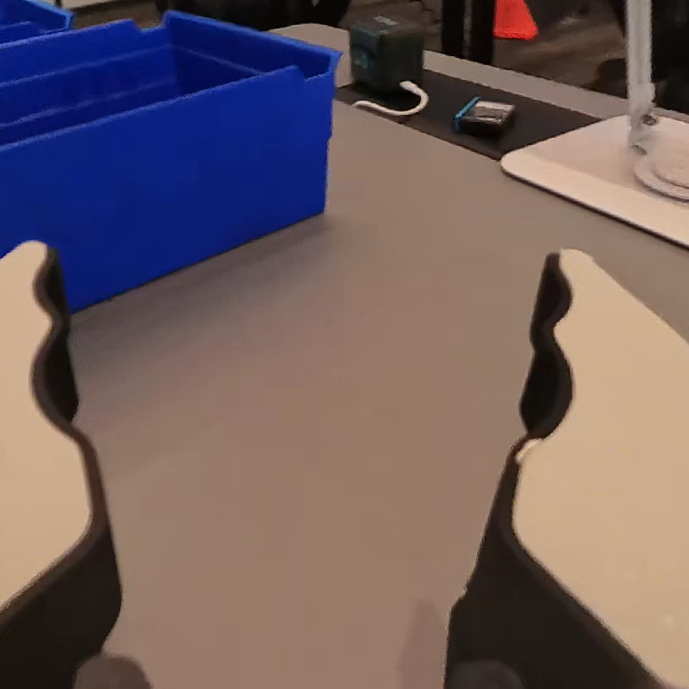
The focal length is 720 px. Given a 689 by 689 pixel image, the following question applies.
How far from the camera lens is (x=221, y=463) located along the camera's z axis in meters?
0.290

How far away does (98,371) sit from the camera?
0.340 meters

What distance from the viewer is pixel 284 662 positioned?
22.2cm

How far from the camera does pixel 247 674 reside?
0.219 m

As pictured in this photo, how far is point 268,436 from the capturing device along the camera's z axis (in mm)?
300

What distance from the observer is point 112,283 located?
385 millimetres

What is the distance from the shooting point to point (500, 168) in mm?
514
